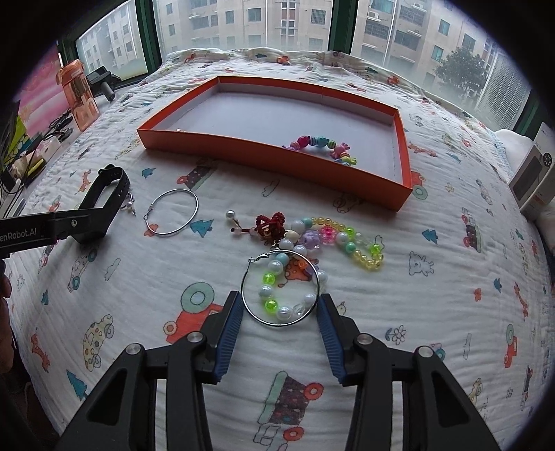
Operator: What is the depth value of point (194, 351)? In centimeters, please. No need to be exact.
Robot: Around 7 centimeters.
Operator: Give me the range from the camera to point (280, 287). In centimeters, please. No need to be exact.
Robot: Around 13 centimeters.
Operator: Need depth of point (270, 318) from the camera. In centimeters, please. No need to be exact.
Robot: Around 12 centimeters.
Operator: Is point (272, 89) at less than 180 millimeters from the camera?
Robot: No.
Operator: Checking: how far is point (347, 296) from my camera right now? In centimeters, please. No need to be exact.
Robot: Around 13 centimeters.
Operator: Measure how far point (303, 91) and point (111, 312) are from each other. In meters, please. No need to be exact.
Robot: Around 0.36 meters.
